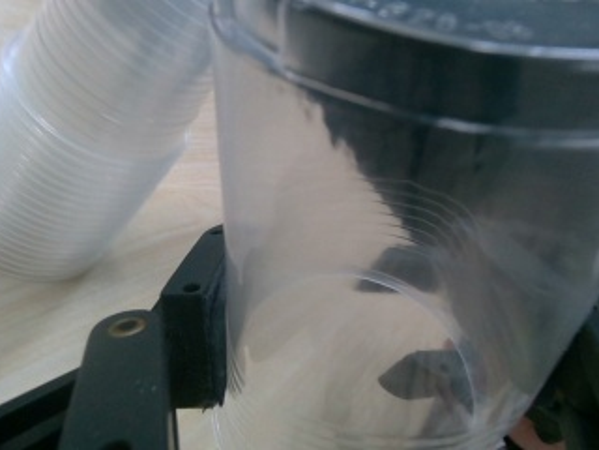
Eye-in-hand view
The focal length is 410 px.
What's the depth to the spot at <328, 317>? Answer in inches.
2.7 in.
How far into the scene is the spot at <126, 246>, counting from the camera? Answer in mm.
239 mm.
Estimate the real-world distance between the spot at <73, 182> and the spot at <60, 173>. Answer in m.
0.005 m.
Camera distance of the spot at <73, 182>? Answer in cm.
15.4 cm.
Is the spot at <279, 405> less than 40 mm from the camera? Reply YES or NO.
NO.
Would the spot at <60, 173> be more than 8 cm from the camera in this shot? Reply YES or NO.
YES.
